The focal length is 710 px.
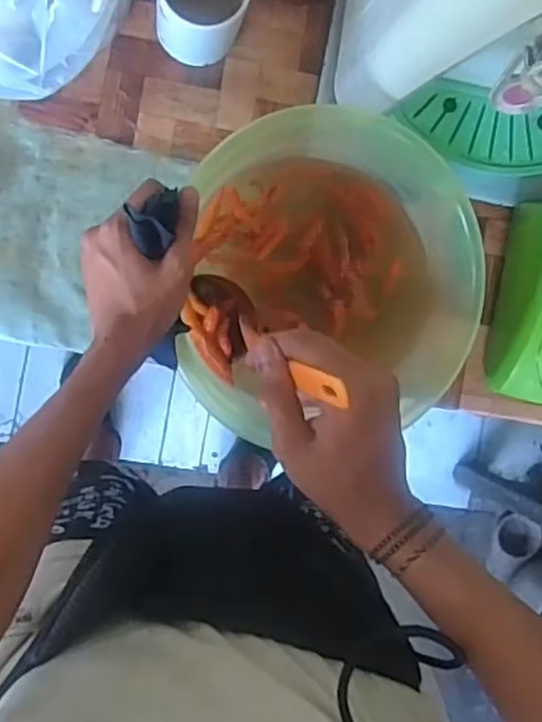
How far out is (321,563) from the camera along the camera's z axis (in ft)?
1.759

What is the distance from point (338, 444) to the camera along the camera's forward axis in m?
0.442

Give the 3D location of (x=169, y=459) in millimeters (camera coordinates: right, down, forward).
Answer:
(-212, 202, 1511)

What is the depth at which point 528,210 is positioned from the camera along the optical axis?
72.1cm

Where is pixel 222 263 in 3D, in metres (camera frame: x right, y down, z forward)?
(-0.045, -0.092, 0.659)

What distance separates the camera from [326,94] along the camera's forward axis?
71.0cm

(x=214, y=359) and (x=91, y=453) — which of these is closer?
(x=214, y=359)

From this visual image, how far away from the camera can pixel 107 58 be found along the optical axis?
66.2 centimetres

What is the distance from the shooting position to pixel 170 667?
0.439 metres

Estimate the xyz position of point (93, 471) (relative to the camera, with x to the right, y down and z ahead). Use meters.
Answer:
(-0.193, 0.118, 0.786)

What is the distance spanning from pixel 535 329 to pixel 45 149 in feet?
1.654

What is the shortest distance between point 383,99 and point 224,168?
154mm

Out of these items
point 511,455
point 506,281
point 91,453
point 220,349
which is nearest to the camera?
point 220,349

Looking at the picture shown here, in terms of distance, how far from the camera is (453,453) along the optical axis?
5.364 feet

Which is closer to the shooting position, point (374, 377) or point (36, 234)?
point (374, 377)

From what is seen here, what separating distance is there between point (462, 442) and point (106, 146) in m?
1.190

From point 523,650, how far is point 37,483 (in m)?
0.289

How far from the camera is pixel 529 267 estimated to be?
70.9cm

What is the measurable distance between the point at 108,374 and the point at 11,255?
0.255 meters

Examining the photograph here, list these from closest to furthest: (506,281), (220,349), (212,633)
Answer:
(212,633), (220,349), (506,281)

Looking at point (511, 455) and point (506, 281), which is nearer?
point (506, 281)

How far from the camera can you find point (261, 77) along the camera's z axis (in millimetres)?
695

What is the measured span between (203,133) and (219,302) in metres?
0.185
